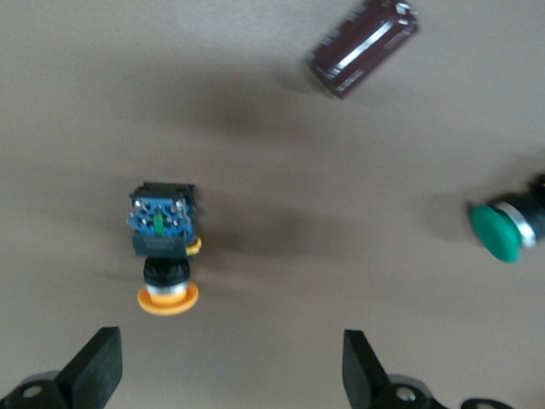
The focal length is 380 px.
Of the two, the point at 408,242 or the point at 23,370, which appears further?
the point at 23,370

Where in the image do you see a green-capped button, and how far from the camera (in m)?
(506, 231), 0.223 m

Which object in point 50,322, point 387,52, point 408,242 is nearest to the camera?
point 387,52

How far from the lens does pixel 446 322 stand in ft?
0.924

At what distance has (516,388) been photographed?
0.307 meters

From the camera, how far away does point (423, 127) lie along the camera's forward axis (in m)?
0.226

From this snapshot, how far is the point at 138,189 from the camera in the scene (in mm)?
225

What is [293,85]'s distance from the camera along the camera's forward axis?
0.710 feet

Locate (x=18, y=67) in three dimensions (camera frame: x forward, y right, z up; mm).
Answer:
(211, -147, 79)

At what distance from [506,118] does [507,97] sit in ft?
0.041

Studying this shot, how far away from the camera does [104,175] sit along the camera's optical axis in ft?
0.776

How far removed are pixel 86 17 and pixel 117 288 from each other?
17.7cm

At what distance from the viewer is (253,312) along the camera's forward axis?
0.278m

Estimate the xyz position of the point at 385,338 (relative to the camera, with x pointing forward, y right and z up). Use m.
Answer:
(0.287, 0.085, -0.101)

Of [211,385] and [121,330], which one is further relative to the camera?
[211,385]

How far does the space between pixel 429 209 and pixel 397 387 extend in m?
0.159

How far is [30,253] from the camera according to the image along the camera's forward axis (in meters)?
0.257

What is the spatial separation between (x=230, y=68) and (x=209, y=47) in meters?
0.016
